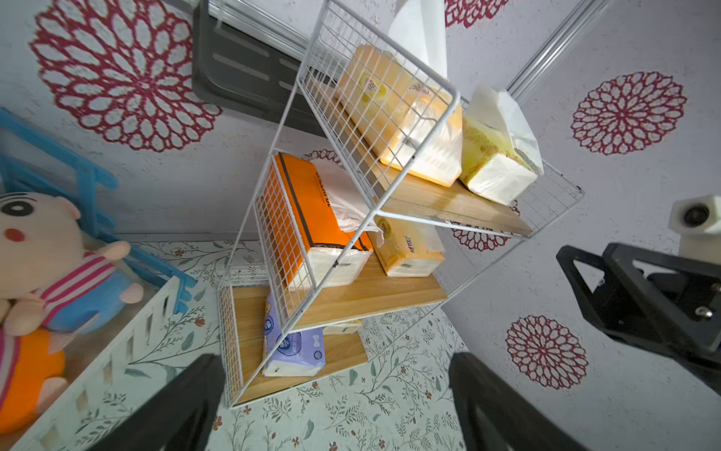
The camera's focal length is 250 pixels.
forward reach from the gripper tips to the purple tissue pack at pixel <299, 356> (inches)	8.9
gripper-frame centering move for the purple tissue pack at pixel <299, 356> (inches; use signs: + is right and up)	(-2.9, -11.6)
